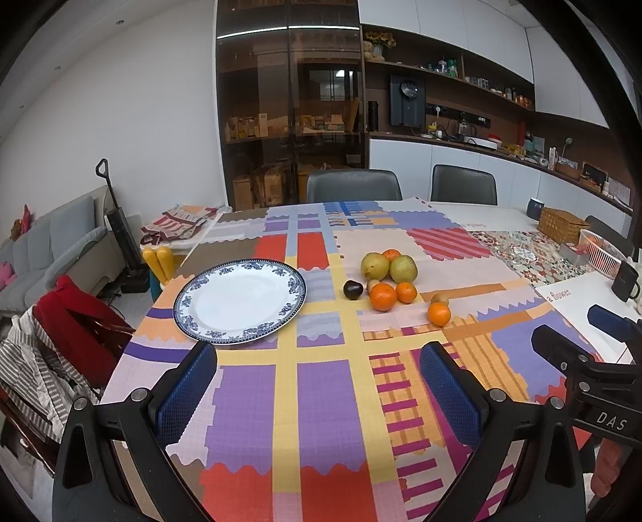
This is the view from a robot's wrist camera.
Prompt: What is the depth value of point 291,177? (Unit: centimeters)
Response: 137.1 centimeters

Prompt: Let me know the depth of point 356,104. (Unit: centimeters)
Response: 117.4 centimeters

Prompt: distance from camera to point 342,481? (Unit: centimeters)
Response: 15.8 centimeters

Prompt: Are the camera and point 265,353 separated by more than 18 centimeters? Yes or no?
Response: yes

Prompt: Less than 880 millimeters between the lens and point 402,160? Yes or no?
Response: no

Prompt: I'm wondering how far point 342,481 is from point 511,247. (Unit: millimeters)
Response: 688 millimeters

